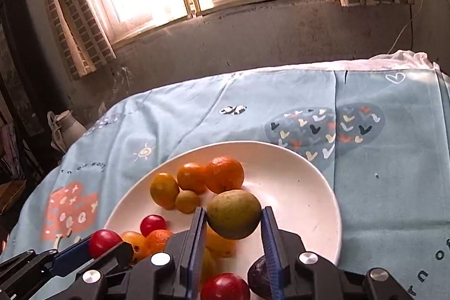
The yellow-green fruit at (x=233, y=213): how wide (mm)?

26 millimeters.

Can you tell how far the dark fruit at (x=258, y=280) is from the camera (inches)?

6.4 inches.

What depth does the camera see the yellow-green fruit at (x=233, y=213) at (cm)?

11.2 centimeters.

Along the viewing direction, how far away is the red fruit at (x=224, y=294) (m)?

0.150 meters.

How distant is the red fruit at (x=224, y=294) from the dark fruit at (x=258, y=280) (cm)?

2.9 centimeters.

